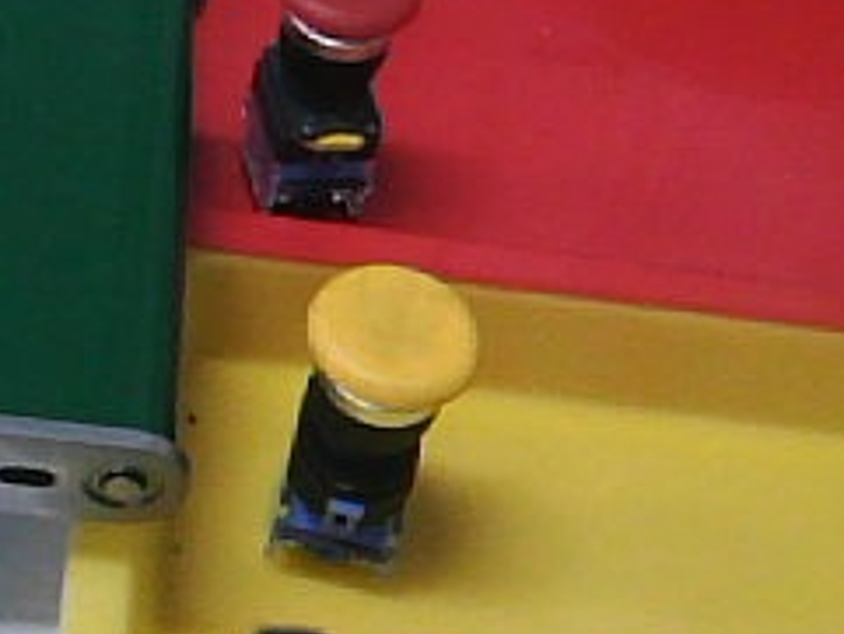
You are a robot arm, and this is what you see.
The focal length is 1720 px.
What width must the gripper clear to close on the yellow button @ 386,327? (in mm) No need to be exact.
=> 36 mm
Tell me which of the red tray and the yellow button @ 386,327 is more distant from the lens.
=> The red tray
What's the straight distance from the yellow button @ 386,327 over to the red tray @ 761,50? (in mm) No need to be exact.
=> 261 mm
